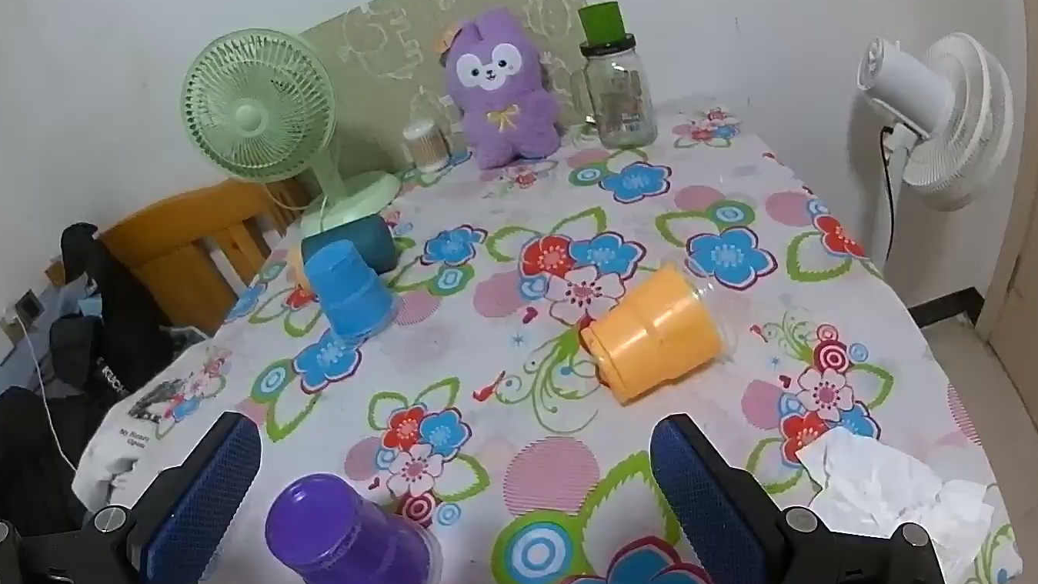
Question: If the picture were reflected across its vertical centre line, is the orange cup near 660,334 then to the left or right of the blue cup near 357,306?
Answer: Left

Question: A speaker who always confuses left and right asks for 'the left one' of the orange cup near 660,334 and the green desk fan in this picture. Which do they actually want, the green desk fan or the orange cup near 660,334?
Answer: The orange cup

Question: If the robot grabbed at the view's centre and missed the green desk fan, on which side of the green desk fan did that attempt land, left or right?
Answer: Right

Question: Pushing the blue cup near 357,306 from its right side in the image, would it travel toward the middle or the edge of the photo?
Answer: The edge

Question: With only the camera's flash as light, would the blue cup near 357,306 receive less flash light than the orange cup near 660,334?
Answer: Yes

